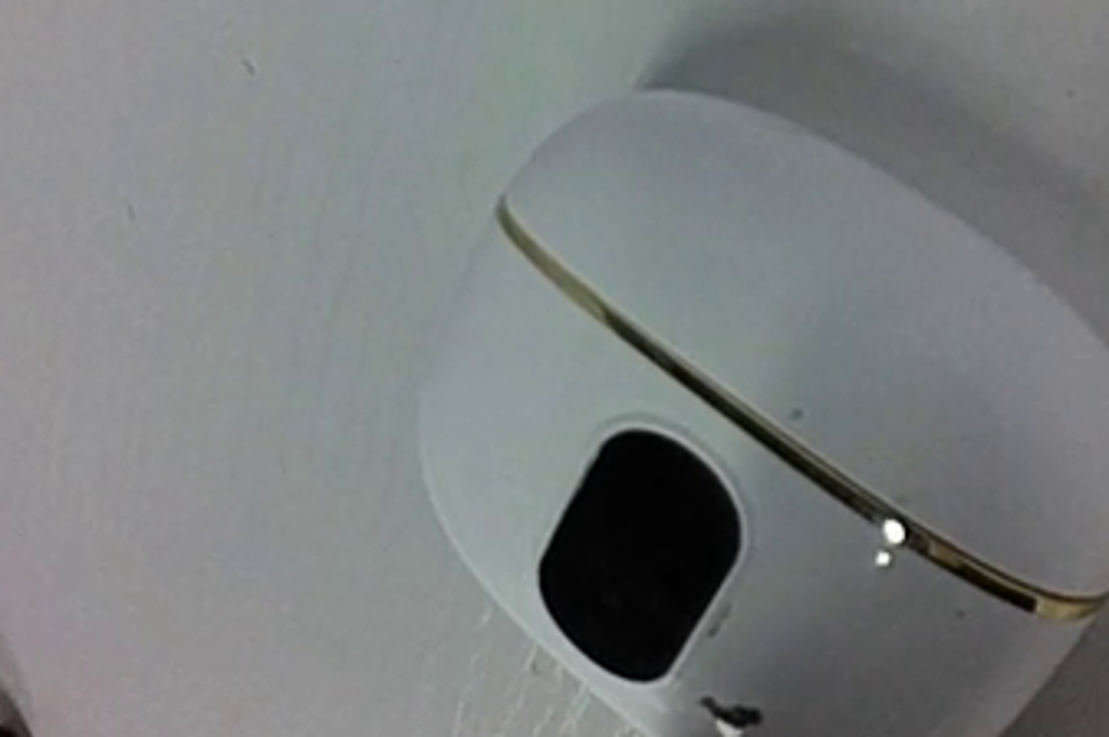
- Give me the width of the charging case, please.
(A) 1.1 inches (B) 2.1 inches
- B
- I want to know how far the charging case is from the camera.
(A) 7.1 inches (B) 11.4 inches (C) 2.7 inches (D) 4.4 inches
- C
